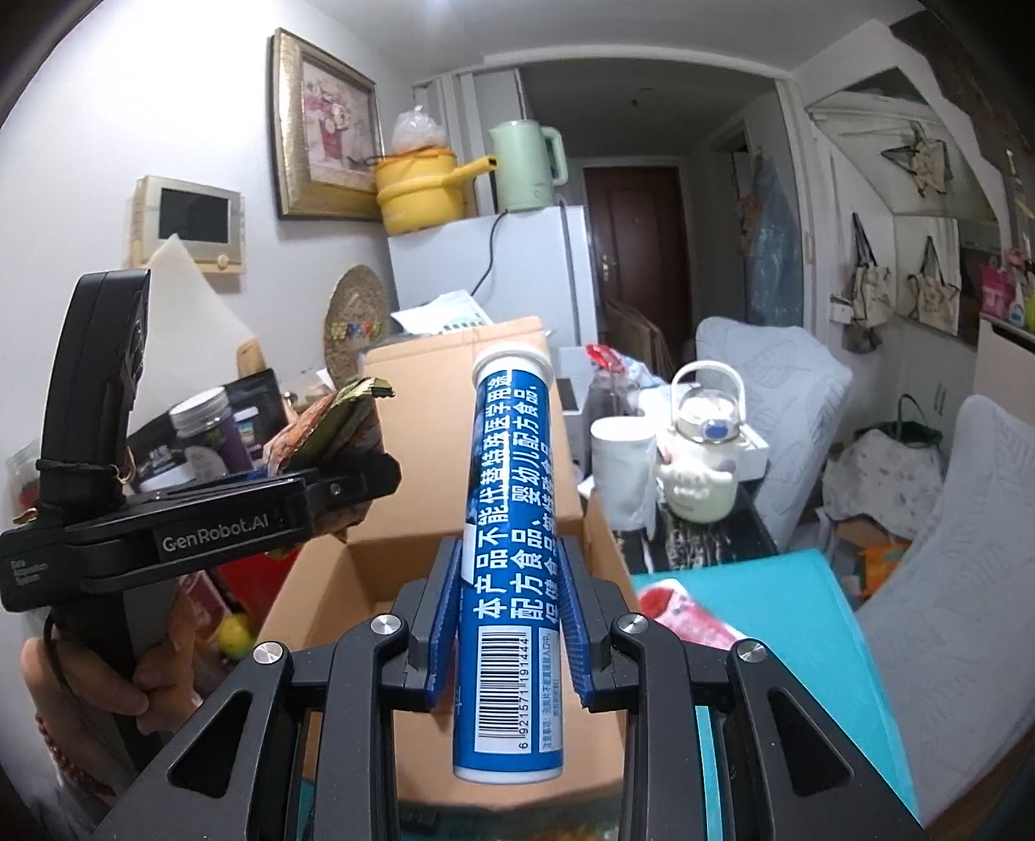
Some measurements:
Query: If a printed copy of the photo were rotated by 180 degrees twice, where would the white kettle-shaped bottle at x=702, y=453 be, right or left?
Result: Right.
Query: Between the claim that the red packet at x=686, y=615 is further left than the white cap at x=512, y=360 and the claim that the white cap at x=512, y=360 is further left than the red packet at x=686, y=615, which is mistaken, the second claim or the first claim?
Result: The first claim.
Query: Stretching a string straight from the camera to each, which of the white cap at x=512, y=360 or the white cup needs less string?
Result: The white cap.
Query: To reach the white cap at x=512, y=360 starting at the white kettle-shaped bottle at x=702, y=453, which would be the wrong way to move in the image, left or right?
Result: Right.
Query: If the camera pans right, does the red packet at x=686, y=615 leave the frame later or earlier than whatever is at the centre right now?
Result: Later.
